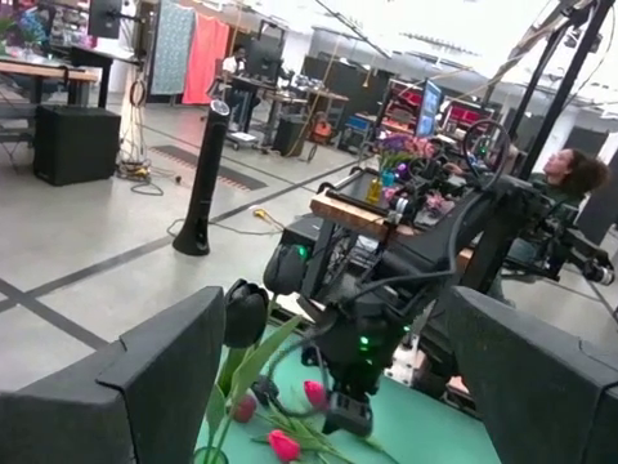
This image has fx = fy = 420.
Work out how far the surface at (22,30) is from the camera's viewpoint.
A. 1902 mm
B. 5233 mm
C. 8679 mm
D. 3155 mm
D
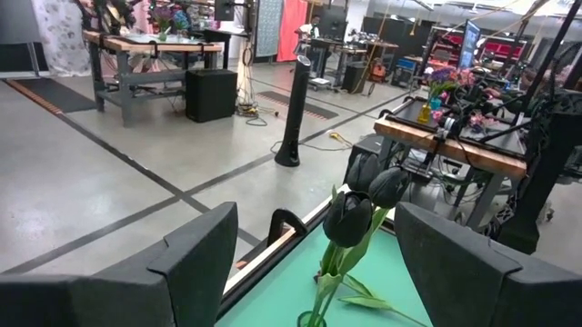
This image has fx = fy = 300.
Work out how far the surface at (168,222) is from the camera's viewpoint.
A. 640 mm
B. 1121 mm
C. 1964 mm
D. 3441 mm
C
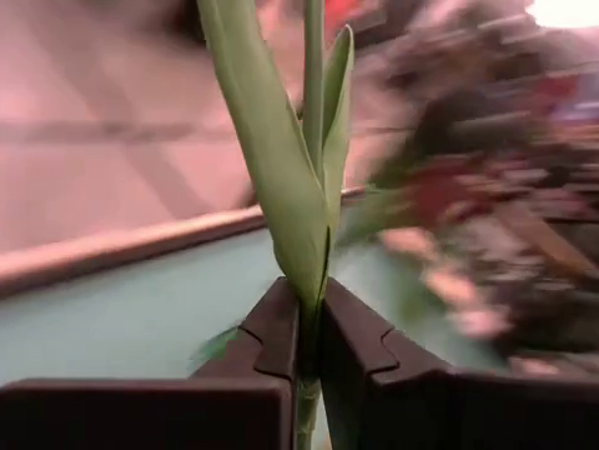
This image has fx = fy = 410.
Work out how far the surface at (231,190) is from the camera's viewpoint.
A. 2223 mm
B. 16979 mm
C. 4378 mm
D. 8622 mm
A
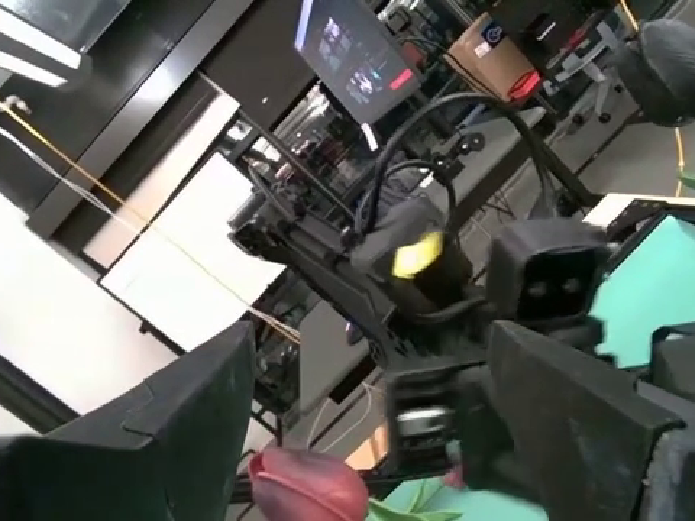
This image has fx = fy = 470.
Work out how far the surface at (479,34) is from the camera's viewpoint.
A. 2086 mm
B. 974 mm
A
